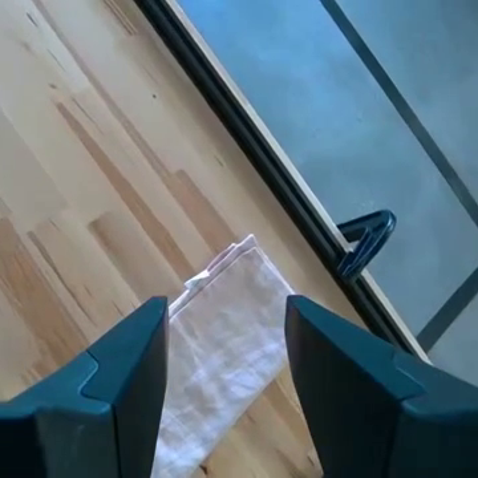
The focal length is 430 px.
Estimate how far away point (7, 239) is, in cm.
37.5
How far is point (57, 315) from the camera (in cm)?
37.5
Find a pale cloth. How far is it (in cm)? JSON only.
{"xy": [226, 323], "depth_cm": 41.5}
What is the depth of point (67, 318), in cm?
37.7
